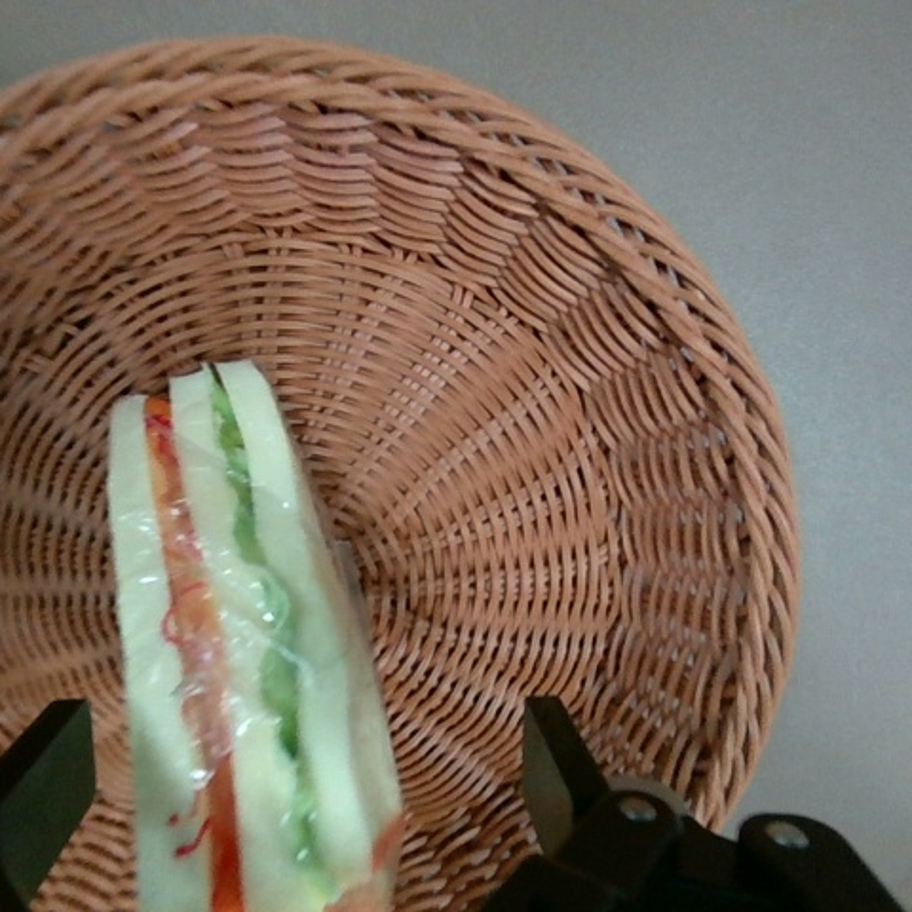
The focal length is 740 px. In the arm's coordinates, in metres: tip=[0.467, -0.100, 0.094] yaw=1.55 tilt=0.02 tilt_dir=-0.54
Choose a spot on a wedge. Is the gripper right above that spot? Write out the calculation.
Wedge: at (291, 798)
Going straight down, the gripper lands at: (351, 667)
Offset right in the picture ≈ -0.013 m
Offset up in the picture ≈ -0.023 m
Picture right, in the arm's axes = (cos(yaw), sin(yaw)) = (cos(1.55), sin(1.55)) = (0.021, 1.000)
Picture up, in the arm's axes = (-sin(yaw), cos(yaw)) = (-1.000, 0.021)
Move = offset right · picture right + offset up · picture up = -0.013 · (0.021, 1.000) + (-0.023) · (-1.000, 0.021) = (0.023, -0.013) m
Target = tip + move = (0.467, -0.100) + (0.023, -0.013) = (0.490, -0.113) m
Distance to move = √(0.023² + (-0.013)²) = 0.026 m
Lined up (within 0.02 m)? 0.026 ≥ 0.02, so no
